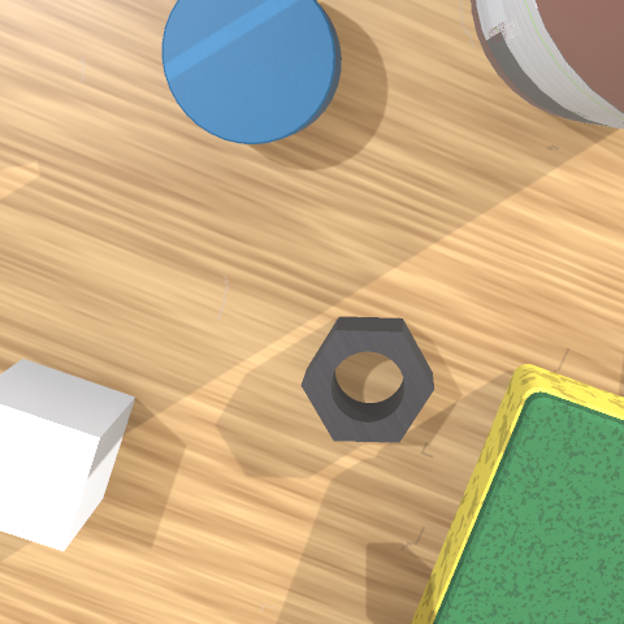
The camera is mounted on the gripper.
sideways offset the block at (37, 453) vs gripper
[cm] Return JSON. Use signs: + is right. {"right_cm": -6.7}
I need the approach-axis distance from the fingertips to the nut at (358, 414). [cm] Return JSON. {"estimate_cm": 9.7}
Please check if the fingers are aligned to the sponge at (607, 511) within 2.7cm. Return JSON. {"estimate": false}
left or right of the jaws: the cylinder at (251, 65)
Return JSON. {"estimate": "left"}
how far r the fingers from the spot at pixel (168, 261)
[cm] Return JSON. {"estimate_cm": 11.8}
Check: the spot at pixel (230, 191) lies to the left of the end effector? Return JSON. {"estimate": true}
